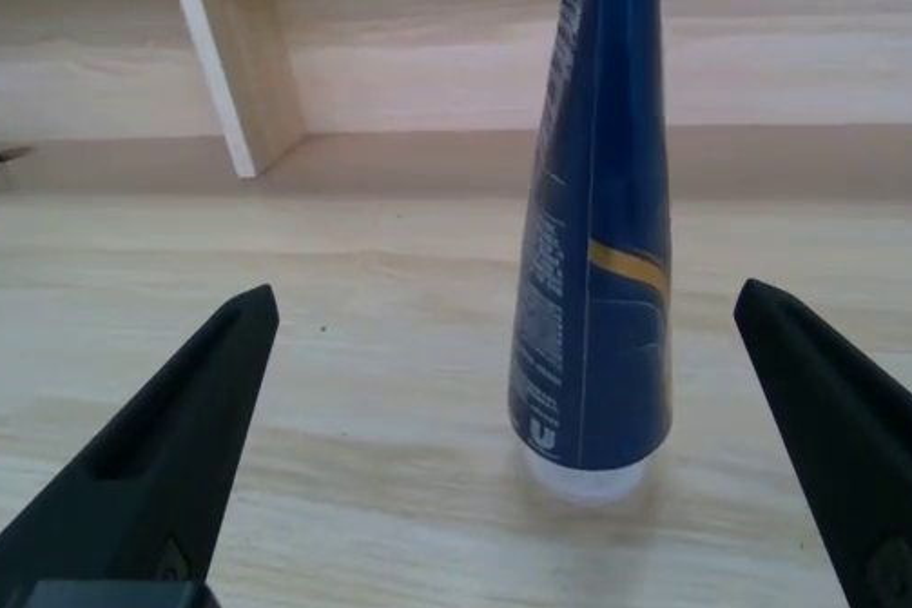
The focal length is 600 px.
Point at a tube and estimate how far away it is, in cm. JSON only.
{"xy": [599, 273], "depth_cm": 13.7}
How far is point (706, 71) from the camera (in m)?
0.433
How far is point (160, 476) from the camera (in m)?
0.077
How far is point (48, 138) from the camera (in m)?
0.649
